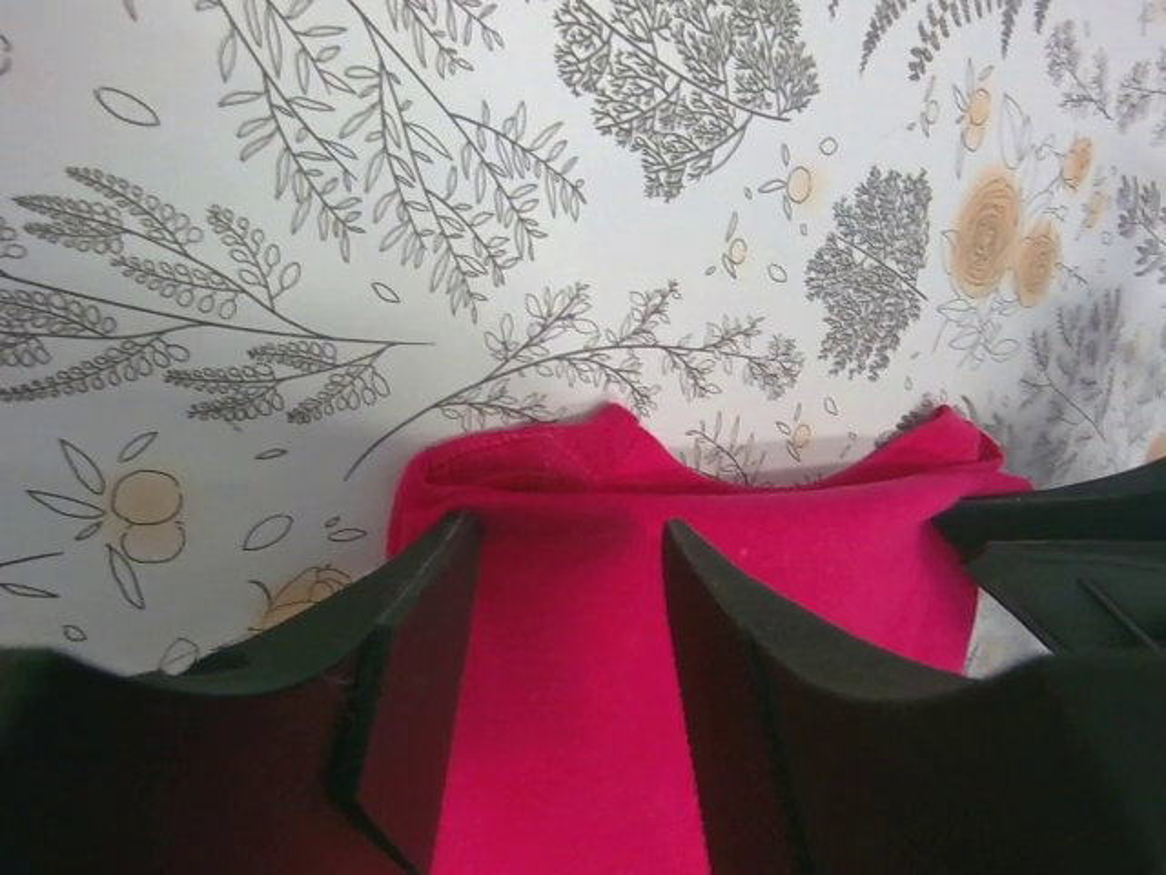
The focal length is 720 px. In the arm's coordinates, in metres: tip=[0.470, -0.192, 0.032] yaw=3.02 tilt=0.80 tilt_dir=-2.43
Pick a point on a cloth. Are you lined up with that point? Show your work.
Cloth: pixel (569, 782)
Going straight down, the gripper lands at: (545, 519)
Gap right in the image ≈ 0.002 m
Gap up in the image ≈ -0.067 m
Image right, in the arm's axes = (cos(yaw), sin(yaw)) = (cos(3.02), sin(3.02)) = (-0.993, 0.121)
Image up, in the arm's axes = (-sin(yaw), cos(yaw)) = (-0.121, -0.993)
Move = gap right · image right + gap up · image up = 0.002 · (-0.993, 0.121) + (-0.067) · (-0.121, -0.993) = (0.006, 0.067) m
New position = tip + move = (0.470, -0.192) + (0.006, 0.067) = (0.476, -0.125) m
Length of the move = √(0.006² + 0.067²) = 0.067 m
Lined up (within 0.02 m)? 0.067 ≥ 0.02, so no
